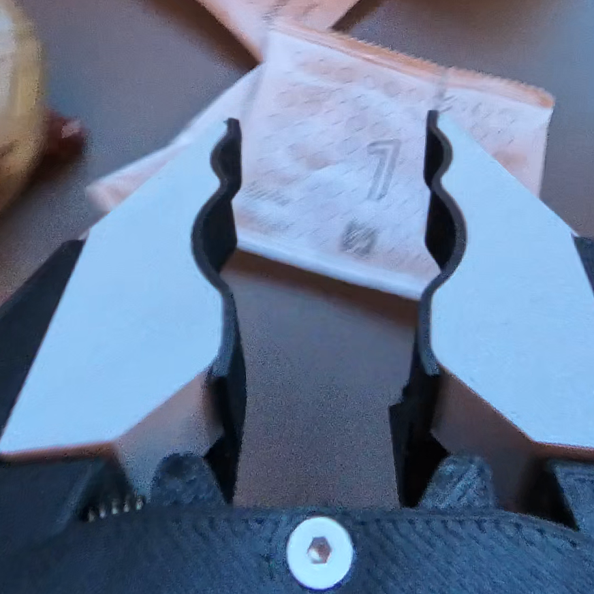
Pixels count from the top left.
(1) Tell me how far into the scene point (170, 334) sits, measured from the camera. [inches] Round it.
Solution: Roughly 3 inches.
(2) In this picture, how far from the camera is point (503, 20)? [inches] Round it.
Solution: Roughly 8 inches.
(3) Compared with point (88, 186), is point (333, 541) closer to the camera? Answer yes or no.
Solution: Yes.
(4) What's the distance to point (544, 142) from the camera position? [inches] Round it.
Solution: Roughly 7 inches.
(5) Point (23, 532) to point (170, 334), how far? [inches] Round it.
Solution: Roughly 1 inch.
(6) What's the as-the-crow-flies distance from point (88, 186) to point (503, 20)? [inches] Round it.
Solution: Roughly 7 inches.
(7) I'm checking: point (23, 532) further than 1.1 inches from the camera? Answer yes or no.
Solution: Yes.
